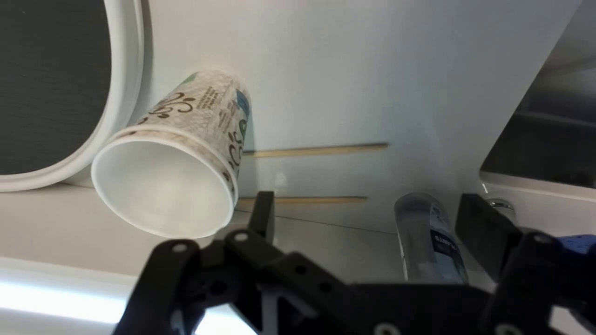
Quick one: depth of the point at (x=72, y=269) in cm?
Around 32.8 cm
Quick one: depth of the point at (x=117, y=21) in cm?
Around 23.9 cm
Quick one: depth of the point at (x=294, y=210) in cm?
Around 39.7 cm
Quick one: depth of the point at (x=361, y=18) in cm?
Around 25.6 cm
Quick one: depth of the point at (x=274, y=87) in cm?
Around 29.9 cm
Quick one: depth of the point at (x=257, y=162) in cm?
Around 35.6 cm
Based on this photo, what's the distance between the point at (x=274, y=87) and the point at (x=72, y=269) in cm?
Around 25.9 cm
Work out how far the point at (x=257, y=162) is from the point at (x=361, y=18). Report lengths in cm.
Around 17.1 cm
